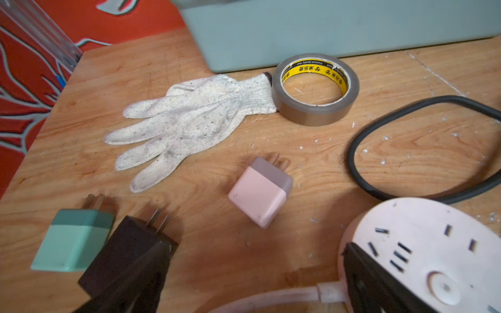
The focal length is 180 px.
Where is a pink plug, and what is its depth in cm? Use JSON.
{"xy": [260, 192], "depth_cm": 14.5}
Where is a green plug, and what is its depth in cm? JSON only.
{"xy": [73, 241], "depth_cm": 14.8}
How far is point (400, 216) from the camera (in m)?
0.12
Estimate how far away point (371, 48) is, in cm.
23.2
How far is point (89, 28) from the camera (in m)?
0.36
